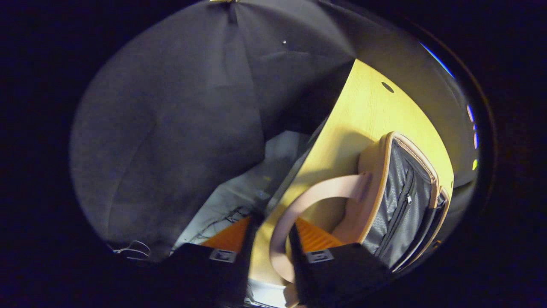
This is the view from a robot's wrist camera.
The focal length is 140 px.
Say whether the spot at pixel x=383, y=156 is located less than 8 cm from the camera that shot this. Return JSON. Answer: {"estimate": false}
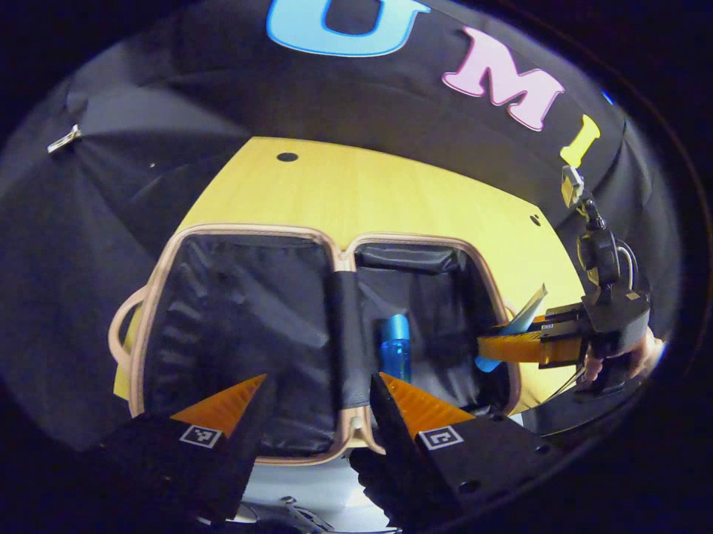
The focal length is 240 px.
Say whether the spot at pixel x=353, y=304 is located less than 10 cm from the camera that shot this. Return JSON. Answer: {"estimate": false}
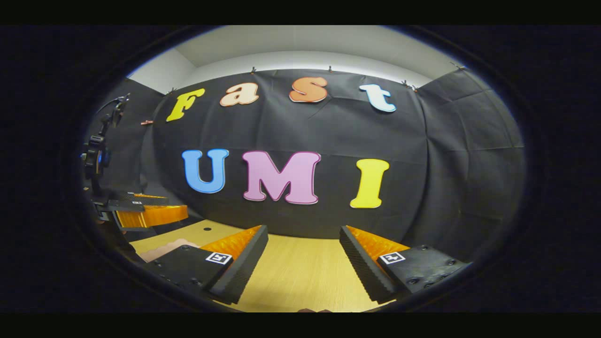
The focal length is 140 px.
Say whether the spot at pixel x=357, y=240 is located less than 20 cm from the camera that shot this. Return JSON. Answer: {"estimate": true}
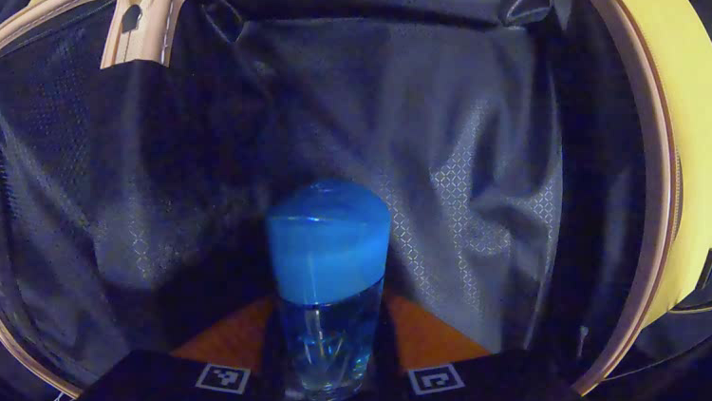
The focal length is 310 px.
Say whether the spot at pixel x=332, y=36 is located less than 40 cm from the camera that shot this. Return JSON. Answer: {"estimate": true}
